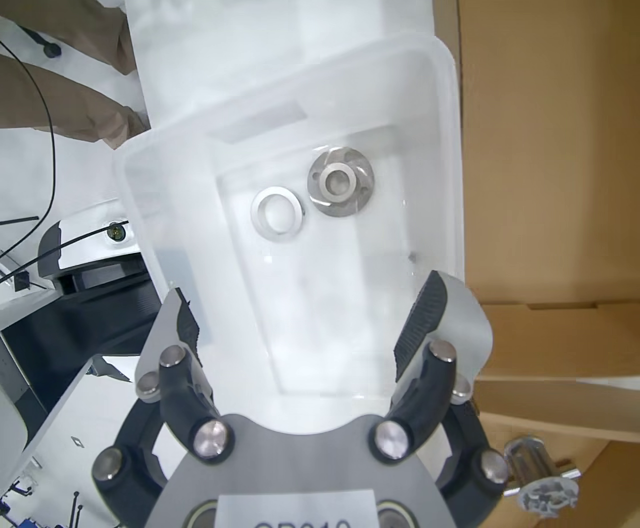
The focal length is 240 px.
Could you work out the distance between the spot at <539, 436> and the grey flanged disc at <339, 183>, in mm?
~357 mm
How far does the camera sit from the spot at <297, 173>, in mm?
~220 mm
Distance from the spot at <247, 186> to the spot at <508, 280>, in mm?
~256 mm
